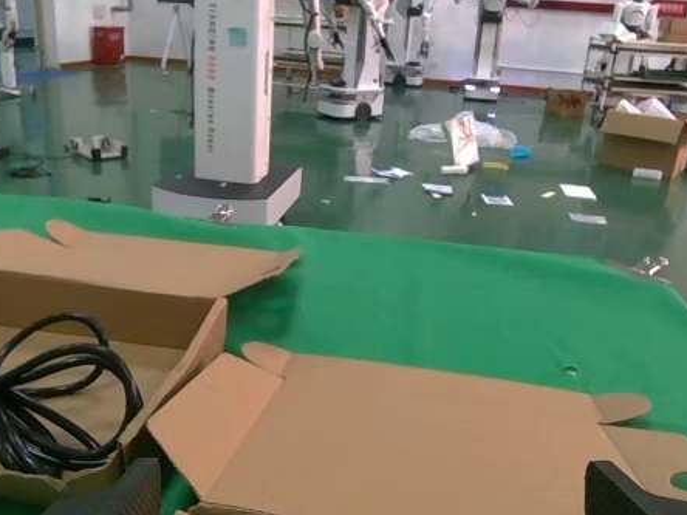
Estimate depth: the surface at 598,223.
The surface at 598,223 sits 334.9 centimeters from the camera.
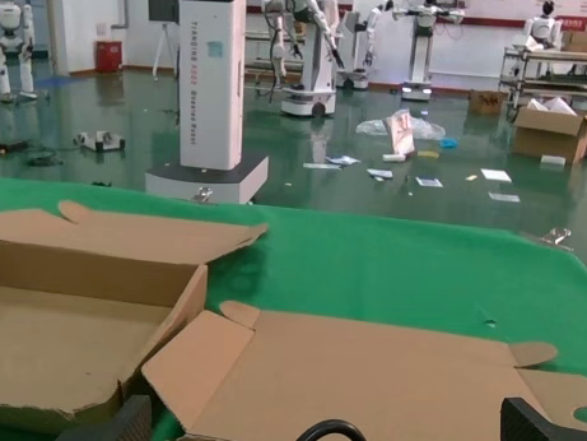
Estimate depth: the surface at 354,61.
The surface at 354,61 sits 670.7 centimeters from the camera.
